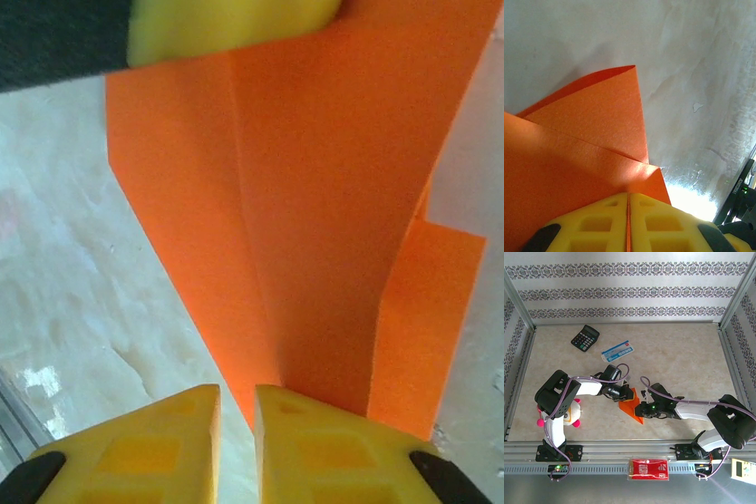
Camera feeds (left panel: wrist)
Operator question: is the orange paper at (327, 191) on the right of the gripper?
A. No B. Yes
B. Yes
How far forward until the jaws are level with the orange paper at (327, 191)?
1.1 cm
